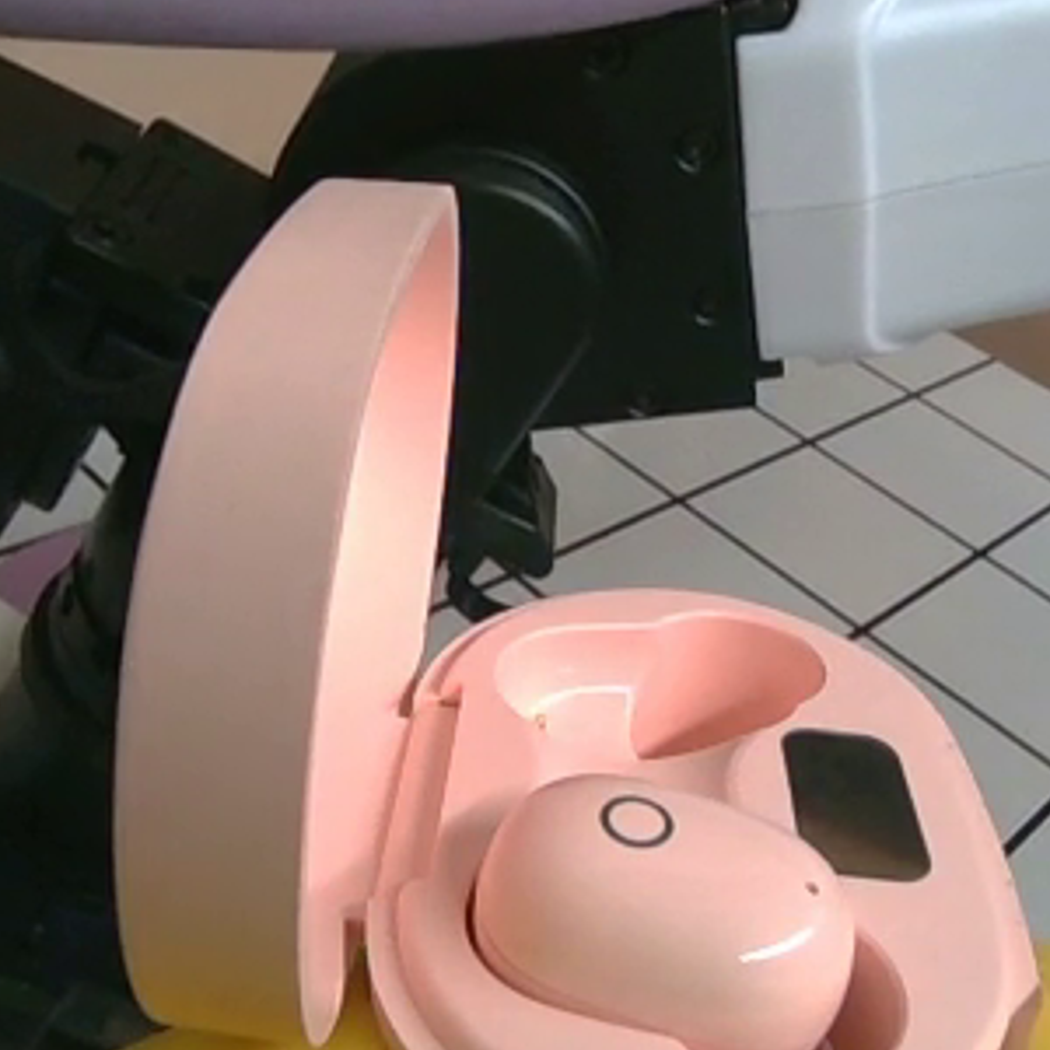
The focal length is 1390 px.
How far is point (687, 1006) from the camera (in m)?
0.071
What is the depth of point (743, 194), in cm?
18.5
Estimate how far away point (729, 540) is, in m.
0.585
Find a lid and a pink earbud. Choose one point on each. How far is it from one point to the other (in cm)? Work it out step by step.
Lid: pixel (288, 544), depth ≈ 6.4 cm
Pink earbud: pixel (645, 908), depth ≈ 7.3 cm
Difference in the image plane ≈ 2.5 cm
Depth difference = 7.3 - 6.4 = 0.9 cm
Total distance = sqrt(difference in the image plane^2 + depth difference^2) = sqrt(2.5^2 + 0.9^2) = 2.7 cm
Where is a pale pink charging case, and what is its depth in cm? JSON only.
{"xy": [302, 824], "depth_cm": 6.5}
